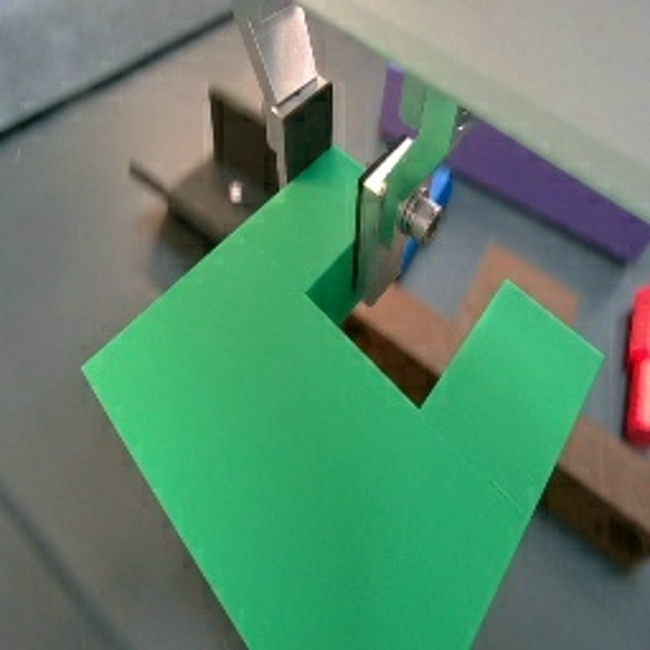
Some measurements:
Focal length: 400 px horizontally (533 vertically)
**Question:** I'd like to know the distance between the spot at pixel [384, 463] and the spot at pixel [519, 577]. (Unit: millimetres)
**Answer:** 141

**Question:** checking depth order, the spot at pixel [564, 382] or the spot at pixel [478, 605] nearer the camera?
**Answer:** spot at pixel [478, 605]

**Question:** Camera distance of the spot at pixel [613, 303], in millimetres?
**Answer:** 294

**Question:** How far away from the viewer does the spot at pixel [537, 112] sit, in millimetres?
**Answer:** 62

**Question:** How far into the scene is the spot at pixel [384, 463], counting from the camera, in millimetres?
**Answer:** 101

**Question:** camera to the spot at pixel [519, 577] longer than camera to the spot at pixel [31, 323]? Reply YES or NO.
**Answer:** NO

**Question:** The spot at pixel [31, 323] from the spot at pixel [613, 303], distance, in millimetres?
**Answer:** 402

